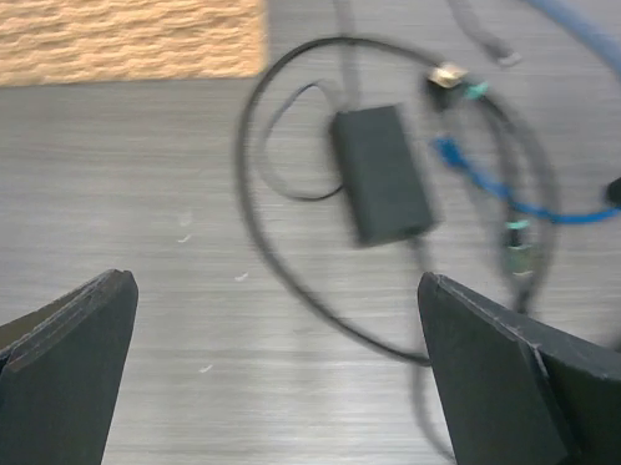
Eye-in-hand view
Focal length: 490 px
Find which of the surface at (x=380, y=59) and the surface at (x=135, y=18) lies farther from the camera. The surface at (x=380, y=59).
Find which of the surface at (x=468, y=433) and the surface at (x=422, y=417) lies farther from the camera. The surface at (x=422, y=417).
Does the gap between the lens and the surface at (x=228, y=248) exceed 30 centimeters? Yes.
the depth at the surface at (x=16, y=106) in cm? 40.9 centimeters.
